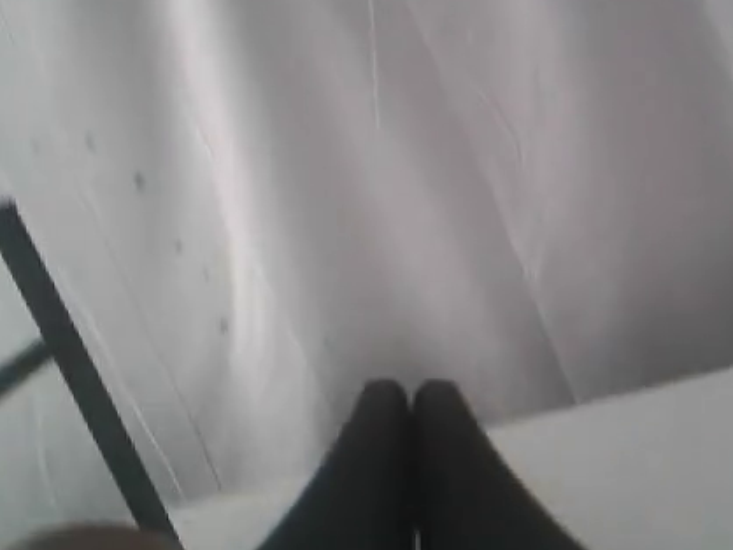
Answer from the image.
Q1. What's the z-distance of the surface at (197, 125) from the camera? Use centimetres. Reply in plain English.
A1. Measured from the camera, the surface at (197, 125) is 76.9 cm away.

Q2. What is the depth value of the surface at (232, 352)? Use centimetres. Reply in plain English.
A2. The surface at (232, 352) sits 84.7 cm from the camera.

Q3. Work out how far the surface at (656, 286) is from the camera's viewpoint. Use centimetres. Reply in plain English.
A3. The surface at (656, 286) lies at roughly 75.6 cm from the camera.

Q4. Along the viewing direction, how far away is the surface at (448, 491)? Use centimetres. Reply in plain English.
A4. The image puts the surface at (448, 491) at a depth of 9.0 cm.

